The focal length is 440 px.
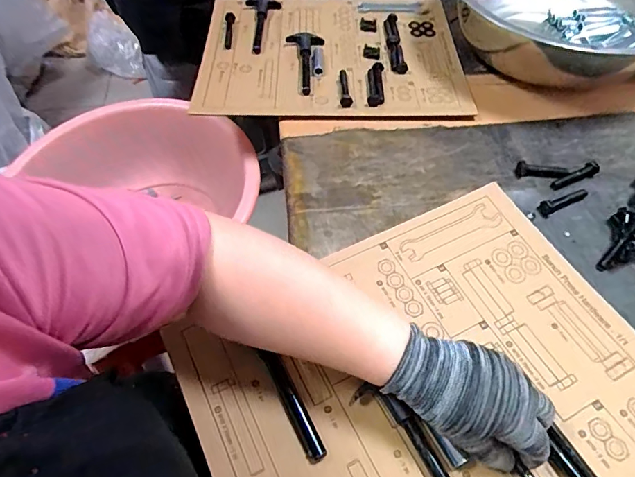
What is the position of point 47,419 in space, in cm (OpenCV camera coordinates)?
(-11.9, 8.0, 19.5)

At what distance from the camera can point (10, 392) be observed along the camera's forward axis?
0.180 meters

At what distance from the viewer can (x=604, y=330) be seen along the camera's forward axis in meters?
0.409

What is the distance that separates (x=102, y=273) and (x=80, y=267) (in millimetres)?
13

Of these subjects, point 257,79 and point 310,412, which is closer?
point 310,412

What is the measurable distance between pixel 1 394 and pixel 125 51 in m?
1.886

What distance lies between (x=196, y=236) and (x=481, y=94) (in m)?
0.495

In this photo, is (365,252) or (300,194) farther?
(300,194)

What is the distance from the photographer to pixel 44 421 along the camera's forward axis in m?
0.193

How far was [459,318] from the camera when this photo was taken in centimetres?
41.2

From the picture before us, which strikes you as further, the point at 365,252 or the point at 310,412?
the point at 365,252

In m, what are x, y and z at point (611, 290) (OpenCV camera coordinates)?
(0.304, 0.054, 0.458)

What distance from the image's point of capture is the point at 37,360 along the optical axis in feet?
0.683

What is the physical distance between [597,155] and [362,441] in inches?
18.42

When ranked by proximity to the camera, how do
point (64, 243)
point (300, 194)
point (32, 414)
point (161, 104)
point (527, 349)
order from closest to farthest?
point (32, 414) < point (64, 243) < point (527, 349) < point (300, 194) < point (161, 104)

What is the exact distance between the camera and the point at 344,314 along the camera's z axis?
1.002 feet

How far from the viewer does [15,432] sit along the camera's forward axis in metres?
0.178

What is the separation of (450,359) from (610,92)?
52.4cm

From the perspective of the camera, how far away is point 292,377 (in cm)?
36.8

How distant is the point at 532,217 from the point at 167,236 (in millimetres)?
410

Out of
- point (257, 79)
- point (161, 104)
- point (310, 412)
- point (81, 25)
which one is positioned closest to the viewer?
point (310, 412)

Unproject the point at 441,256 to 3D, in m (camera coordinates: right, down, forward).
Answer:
(0.125, 0.018, 0.445)

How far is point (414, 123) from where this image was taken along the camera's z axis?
0.589 m
